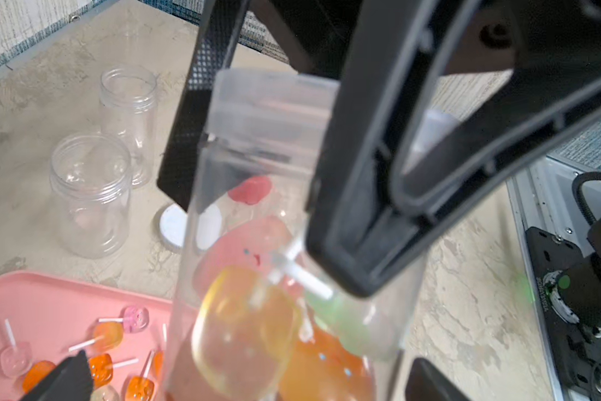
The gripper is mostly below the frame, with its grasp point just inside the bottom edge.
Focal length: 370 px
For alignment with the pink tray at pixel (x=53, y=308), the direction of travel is left.
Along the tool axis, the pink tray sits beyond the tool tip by 16 centimetres.
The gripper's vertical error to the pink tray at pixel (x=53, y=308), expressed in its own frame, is 15 centimetres down.
